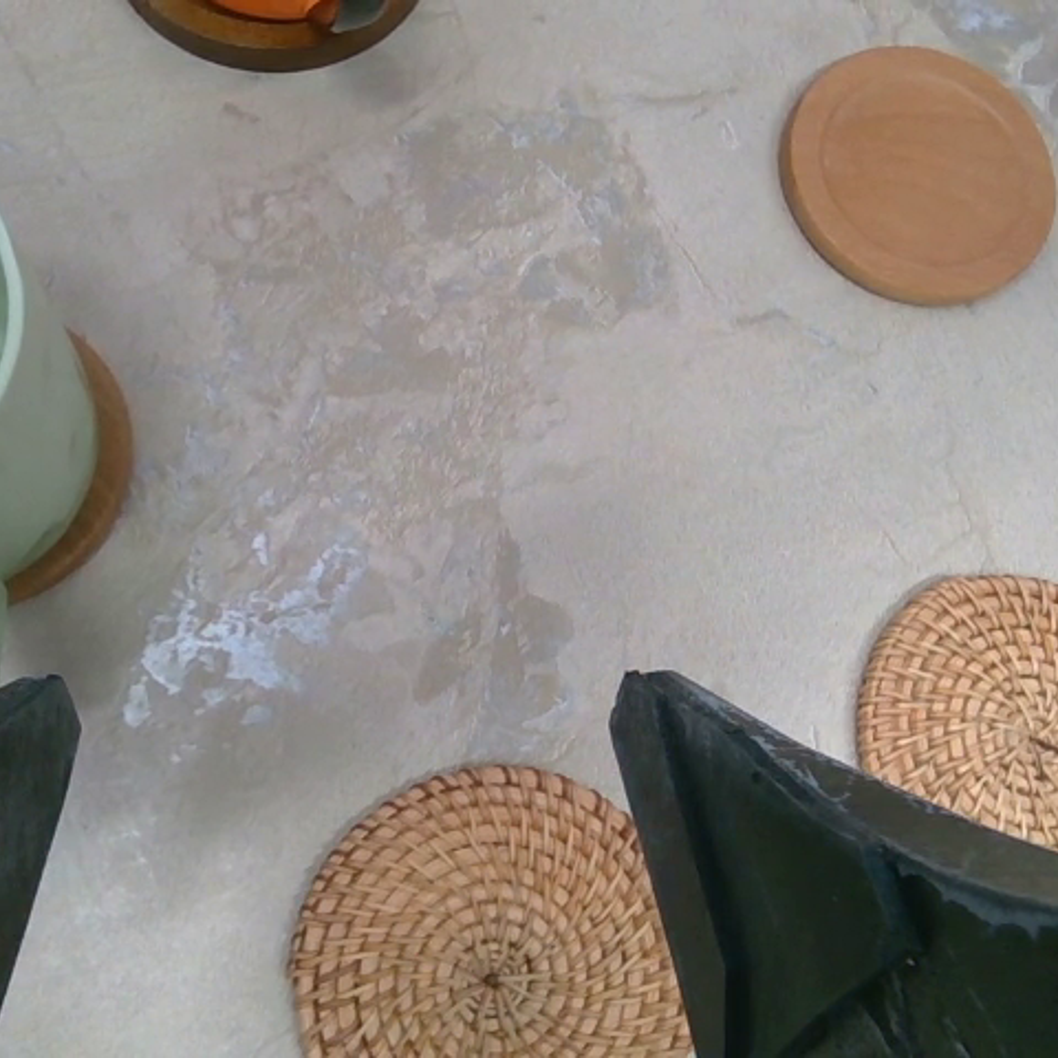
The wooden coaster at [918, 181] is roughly 9.0 centimetres across.
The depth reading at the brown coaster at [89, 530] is 25.9 centimetres.
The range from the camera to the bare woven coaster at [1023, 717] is 26.8 centimetres.
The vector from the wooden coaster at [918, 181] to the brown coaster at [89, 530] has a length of 27.9 centimetres.
